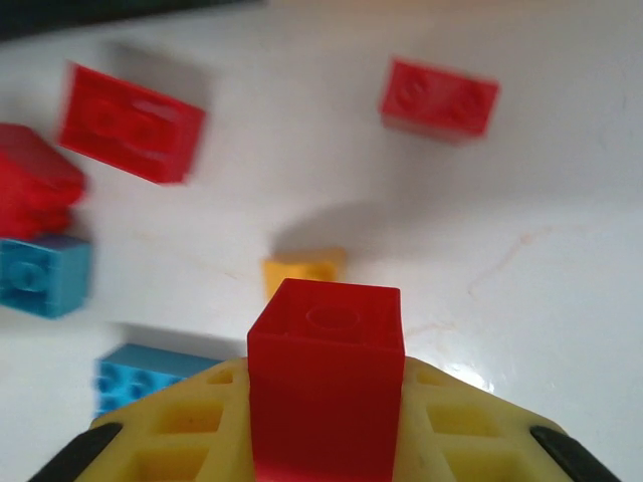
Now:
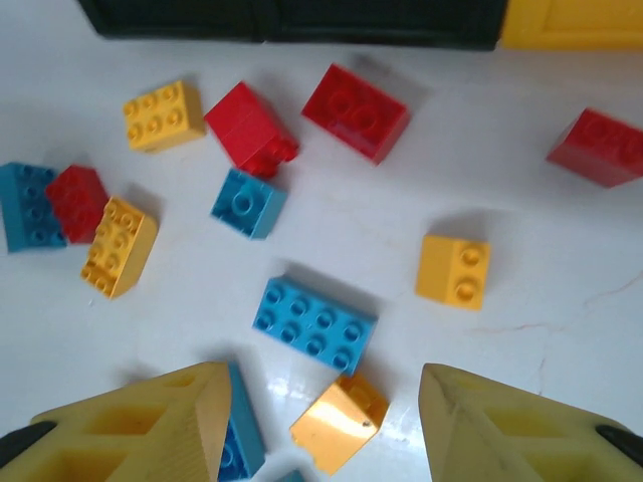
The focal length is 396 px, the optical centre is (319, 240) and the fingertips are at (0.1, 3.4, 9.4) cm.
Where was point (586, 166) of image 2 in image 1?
[423, 129]
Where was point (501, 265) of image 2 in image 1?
[365, 269]
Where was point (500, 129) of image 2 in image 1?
[317, 99]
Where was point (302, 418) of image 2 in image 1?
out of view
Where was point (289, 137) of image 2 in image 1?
[68, 169]
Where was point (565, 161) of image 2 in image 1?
[399, 126]
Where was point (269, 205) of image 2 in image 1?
[67, 267]
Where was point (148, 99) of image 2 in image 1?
out of view
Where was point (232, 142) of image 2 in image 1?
out of view
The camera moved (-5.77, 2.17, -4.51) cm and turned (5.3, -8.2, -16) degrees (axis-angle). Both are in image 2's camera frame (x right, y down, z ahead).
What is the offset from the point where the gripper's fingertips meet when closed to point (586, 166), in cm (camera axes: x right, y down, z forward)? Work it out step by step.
Match in image 1: (423, 129)
Lens distortion: small
With the camera's turn undone = (423, 129) rotated by (-5.3, 8.2, 16) degrees = (506, 204)
Shift in x = 506 - 586 = -80 px
Pixels from centre = 506 - 319 = 187 px
Depth = (focal length * move right - pixels from centre * move ahead) / shift = (396 * (-5.77) - 187 * (-4.51)) / (-80) = (-2284.92 - (-843.37)) / (-80) = -1441.55 / (-80) = 18.0 cm
Right of the camera ≈ 12.3 cm
Down from the camera ≈ -3.4 cm
From the fingertips = (right, down, depth) - fingertips = (12.3, -3.4, 18.0) - (0.1, 3.4, 9.4) = (12.2, -6.8, 8.6) cm
Would the fingertips close on that exact spot? no
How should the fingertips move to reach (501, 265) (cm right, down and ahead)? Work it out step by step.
Match in image 1: (365, 269)
Lens distortion: small
With the camera's turn undone = (365, 269) rotated by (-5.3, 8.2, 16) degrees = (409, 327)
Shift in x = 409 - 501 = -92 px
Pixels from centre = 409 - 319 = 90 px
Depth = (focal length * move right - pixels from centre * move ahead) / shift = (396 * (-5.77) - 90 * (-4.51)) / (-92) = (-2284.92 - (-405.9)) / (-92) = -1879.02 / (-92) = 20.4 cm
Right of the camera = (x - centre x) * depth / focal length = (501 - 319) * 20.4 / 396 = 9.4 cm
Down from the camera = (y - centre y) * depth / focal length = (265 - 240) * 20.4 / 396 = 1.3 cm
From the fingertips = (right, down, depth) - fingertips = (9.4, 1.3, 20.4) - (0.1, 3.4, 9.4) = (9.3, -2.1, 11.0) cm
Would the fingertips close on that exact spot? no
